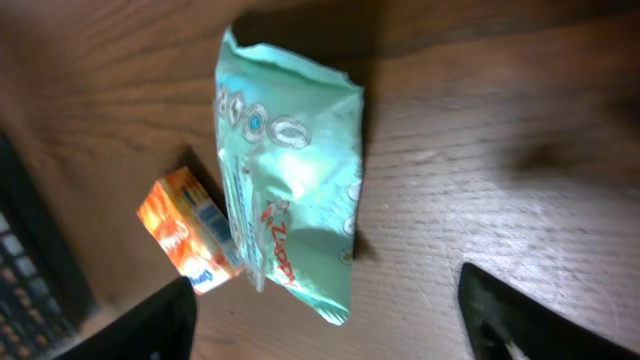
the little orange packet near x=183, y=219 or the teal packet near x=287, y=105 closer to fingers
The teal packet.
